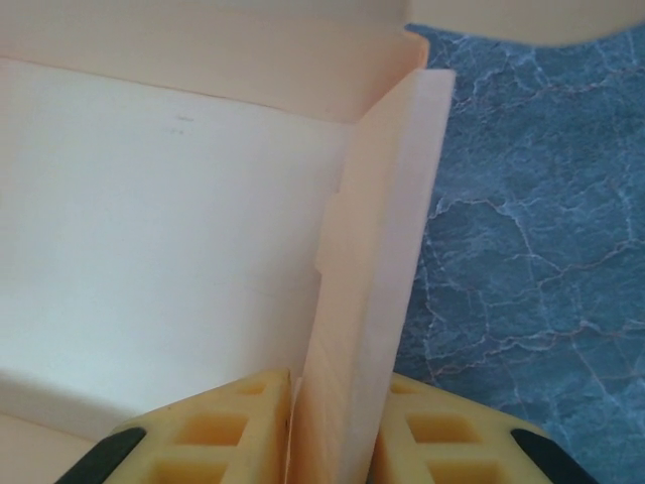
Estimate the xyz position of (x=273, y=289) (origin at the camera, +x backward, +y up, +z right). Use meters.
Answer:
(-0.100, -0.013, -0.013)

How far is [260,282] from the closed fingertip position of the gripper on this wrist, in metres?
0.030

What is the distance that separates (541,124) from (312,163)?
0.057 meters

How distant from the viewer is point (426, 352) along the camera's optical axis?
0.322 ft

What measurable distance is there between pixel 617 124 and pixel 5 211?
0.161 meters

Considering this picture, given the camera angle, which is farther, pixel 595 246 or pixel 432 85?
pixel 595 246

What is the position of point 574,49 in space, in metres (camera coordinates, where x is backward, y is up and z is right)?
(-0.095, 0.046, 0.060)

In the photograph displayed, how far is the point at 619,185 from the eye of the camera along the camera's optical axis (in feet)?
0.305

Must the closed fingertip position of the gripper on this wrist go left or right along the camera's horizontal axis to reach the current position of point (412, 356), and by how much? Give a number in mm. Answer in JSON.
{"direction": "right", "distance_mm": 21}

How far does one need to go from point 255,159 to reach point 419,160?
51 millimetres

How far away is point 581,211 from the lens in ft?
0.308

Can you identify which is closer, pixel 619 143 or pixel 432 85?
pixel 432 85

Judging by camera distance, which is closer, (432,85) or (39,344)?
(432,85)

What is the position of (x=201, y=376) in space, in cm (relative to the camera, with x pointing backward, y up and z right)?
(-10.3, -3.6, -3.3)

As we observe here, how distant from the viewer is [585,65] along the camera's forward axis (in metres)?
0.094

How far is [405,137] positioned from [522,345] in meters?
0.064

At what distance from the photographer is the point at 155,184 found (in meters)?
0.104

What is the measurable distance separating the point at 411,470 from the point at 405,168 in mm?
44

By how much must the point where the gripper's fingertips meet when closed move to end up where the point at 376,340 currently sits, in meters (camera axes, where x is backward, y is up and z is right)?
(0.032, 0.019, 0.007)

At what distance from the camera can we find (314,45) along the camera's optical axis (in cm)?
9.6

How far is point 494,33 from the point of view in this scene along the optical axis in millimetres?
97

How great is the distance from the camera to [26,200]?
0.108m

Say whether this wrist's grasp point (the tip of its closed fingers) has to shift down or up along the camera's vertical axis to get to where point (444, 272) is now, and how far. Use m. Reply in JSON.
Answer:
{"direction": "up", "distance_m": 0.027}

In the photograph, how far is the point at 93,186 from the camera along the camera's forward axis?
0.346 ft

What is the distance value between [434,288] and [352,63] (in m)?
0.059
